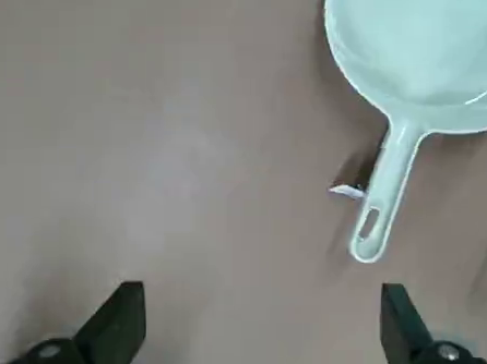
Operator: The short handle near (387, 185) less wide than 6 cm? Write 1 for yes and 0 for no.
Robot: 1
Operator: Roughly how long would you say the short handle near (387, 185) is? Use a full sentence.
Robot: The estimated length of the short handle near (387, 185) is 13.0 cm.
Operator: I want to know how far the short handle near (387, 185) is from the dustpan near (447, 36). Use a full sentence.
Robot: Going straight from the short handle near (387, 185) to the dustpan near (447, 36) covers 15.8 cm.
